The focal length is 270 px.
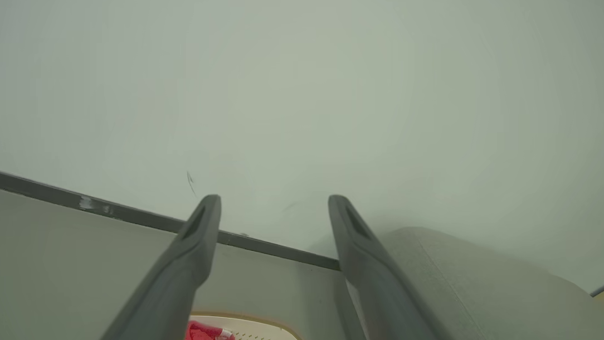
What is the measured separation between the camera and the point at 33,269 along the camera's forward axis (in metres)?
0.450

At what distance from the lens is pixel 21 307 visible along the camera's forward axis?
15.64 inches

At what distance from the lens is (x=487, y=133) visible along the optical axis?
0.692 meters

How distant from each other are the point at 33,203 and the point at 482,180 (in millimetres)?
1134

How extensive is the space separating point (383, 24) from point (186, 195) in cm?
54.7

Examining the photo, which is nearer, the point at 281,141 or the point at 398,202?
the point at 281,141

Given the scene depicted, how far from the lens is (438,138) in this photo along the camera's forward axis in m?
0.675

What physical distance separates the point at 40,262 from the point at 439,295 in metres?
0.791

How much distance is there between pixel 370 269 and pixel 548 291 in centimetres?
97.0

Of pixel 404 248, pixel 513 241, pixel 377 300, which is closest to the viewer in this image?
pixel 377 300

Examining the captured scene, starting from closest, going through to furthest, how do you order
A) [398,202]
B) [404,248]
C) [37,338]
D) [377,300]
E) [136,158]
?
1. [377,300]
2. [37,338]
3. [136,158]
4. [404,248]
5. [398,202]

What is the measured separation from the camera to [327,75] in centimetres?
53.4

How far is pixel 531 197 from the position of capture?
2.892ft

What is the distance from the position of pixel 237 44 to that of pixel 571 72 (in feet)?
2.376

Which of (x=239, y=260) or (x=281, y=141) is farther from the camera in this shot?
(x=239, y=260)

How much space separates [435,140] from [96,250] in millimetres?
815

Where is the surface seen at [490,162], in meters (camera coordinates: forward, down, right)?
(0.752, -0.019, 0.498)

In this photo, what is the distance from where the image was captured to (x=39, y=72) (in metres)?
0.426

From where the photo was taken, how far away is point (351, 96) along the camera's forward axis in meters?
0.569

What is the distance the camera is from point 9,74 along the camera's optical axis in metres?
0.417

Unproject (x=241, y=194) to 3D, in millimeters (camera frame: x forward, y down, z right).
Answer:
(673, 61, -151)

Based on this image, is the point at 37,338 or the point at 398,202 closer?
the point at 37,338

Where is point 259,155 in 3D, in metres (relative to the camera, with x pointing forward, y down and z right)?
(0.614, -0.033, -0.095)
